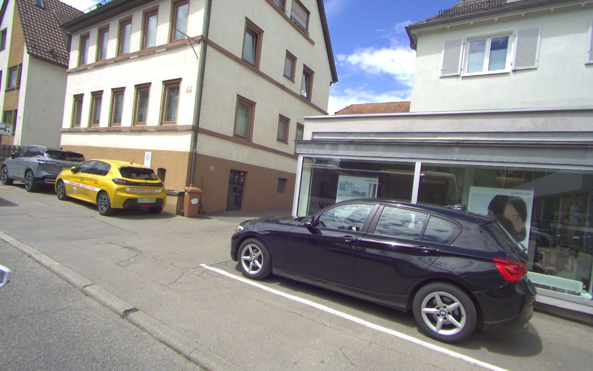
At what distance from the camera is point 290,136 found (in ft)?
48.6

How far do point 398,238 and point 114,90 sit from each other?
13528 mm

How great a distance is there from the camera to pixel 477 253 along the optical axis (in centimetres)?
319

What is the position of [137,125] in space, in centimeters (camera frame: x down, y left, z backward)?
(-260, 632, -1203)

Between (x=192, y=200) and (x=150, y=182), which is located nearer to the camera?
(x=150, y=182)

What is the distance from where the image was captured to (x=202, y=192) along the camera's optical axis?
979cm

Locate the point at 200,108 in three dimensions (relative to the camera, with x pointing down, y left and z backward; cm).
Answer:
(-272, 324, -1012)

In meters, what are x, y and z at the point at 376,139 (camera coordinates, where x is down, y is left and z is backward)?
(-1.14, -1.72, -6.67)

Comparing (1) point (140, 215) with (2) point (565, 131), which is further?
(1) point (140, 215)

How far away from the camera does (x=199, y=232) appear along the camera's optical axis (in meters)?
7.80

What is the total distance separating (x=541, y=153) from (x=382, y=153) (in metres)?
2.42

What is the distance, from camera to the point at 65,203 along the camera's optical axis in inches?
356

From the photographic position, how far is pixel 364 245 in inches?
148

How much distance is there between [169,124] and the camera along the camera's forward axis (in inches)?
429

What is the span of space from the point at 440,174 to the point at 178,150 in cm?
936

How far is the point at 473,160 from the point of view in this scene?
5.07 meters

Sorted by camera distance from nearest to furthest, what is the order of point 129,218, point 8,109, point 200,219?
point 129,218
point 200,219
point 8,109

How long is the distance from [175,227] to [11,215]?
11.7 ft

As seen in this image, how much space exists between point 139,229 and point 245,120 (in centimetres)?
664

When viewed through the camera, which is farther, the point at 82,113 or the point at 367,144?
the point at 82,113

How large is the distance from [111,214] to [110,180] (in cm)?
88

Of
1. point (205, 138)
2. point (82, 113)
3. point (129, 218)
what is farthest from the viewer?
point (82, 113)

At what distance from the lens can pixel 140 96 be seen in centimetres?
1210
